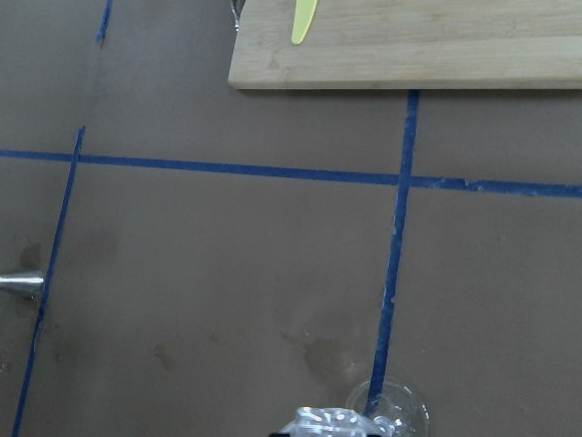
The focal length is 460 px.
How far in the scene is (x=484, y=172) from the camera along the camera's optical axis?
37.9 cm

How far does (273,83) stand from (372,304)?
0.758ft

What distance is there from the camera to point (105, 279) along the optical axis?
518 millimetres

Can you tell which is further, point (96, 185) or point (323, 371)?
point (96, 185)

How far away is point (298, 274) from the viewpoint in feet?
1.41

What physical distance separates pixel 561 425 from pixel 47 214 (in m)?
0.57

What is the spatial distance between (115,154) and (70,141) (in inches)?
3.16

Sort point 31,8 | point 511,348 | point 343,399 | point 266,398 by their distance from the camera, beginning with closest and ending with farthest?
point 511,348, point 343,399, point 266,398, point 31,8

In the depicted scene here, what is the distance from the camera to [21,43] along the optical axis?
2.125 ft

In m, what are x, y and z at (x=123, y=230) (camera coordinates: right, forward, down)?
(-0.188, 0.519, 0.013)

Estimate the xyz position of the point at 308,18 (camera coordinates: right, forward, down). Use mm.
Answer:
(16, 446, -194)

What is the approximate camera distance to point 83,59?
1.940 ft

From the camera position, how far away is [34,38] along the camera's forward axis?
2.095 feet

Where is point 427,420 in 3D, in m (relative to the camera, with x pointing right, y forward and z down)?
(0.106, 0.366, 0.158)

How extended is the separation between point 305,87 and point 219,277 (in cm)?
20.4

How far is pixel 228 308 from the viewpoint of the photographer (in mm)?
451

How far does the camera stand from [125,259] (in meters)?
0.51

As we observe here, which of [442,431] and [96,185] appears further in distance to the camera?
[96,185]

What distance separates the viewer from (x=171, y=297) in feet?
1.57

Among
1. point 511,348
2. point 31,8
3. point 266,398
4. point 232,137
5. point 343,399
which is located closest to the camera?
point 511,348

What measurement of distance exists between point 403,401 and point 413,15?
1.077ft

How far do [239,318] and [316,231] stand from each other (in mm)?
112

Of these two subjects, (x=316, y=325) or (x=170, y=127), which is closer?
(x=316, y=325)
